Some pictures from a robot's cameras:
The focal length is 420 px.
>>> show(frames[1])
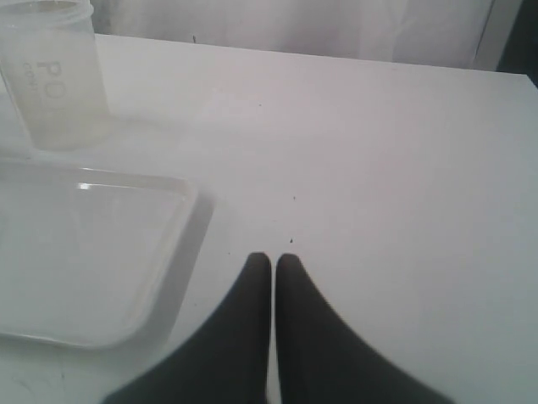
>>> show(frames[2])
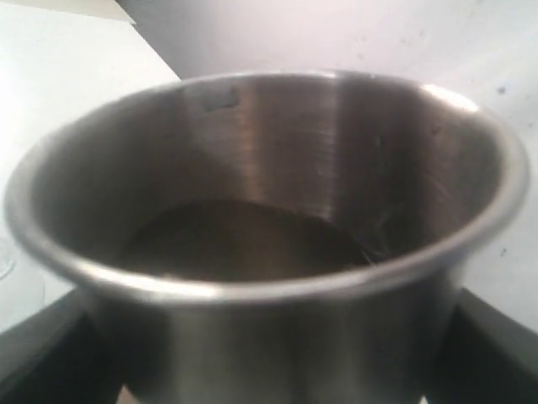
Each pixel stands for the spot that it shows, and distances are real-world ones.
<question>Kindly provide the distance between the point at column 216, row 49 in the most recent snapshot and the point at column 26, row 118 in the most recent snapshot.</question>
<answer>It comes to 18.1 inches.</answer>
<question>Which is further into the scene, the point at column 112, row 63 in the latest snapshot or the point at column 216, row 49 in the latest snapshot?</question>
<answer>My answer is the point at column 216, row 49 in the latest snapshot.</answer>
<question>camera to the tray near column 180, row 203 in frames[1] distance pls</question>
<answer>The depth is 15.3 inches.</answer>
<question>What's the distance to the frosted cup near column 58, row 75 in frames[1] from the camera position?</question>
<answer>15.9 inches, roughly.</answer>
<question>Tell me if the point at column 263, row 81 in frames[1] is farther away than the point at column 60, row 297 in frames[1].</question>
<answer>Yes</answer>
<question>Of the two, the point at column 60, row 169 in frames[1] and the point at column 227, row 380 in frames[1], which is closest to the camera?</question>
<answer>The point at column 227, row 380 in frames[1] sits closer.</answer>
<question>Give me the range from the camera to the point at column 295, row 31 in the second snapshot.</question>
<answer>That's 28.1 inches.</answer>
